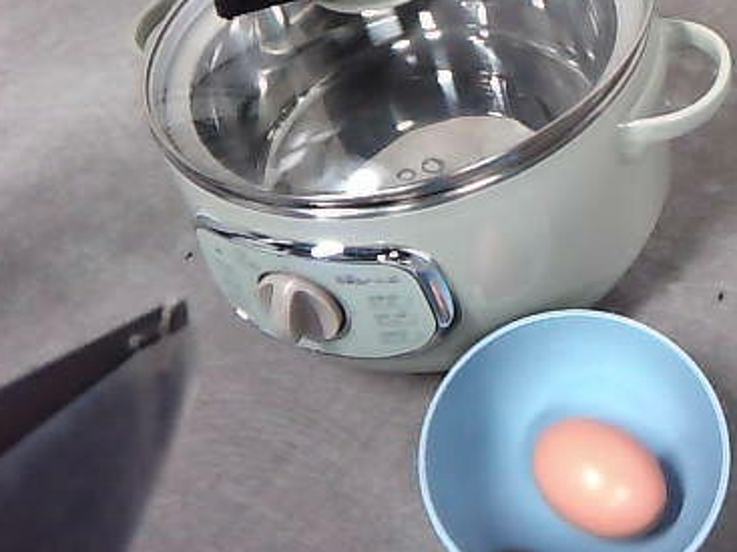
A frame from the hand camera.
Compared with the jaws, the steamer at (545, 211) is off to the right.
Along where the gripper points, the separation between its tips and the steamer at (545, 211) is 21.8 cm.
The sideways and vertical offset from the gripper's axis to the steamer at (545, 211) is 1.8 cm to the right and 8.4 cm down.
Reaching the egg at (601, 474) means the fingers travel 4.0 cm to the right, 17.8 cm down and 17.3 cm forward.
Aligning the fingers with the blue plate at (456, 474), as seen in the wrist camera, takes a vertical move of 18.7 cm down.
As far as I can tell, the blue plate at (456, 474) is 37.2 cm from the camera.
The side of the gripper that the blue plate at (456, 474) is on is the left.
